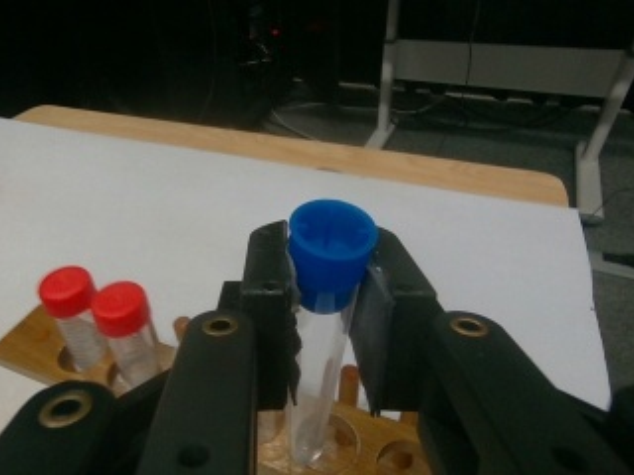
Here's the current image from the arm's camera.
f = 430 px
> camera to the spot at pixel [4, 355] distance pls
about 18.9 cm
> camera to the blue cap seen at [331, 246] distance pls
about 8.5 cm
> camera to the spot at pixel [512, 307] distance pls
about 32.4 cm
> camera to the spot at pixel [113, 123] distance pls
about 62.8 cm
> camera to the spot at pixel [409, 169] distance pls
about 51.3 cm
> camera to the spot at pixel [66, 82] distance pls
about 147.0 cm
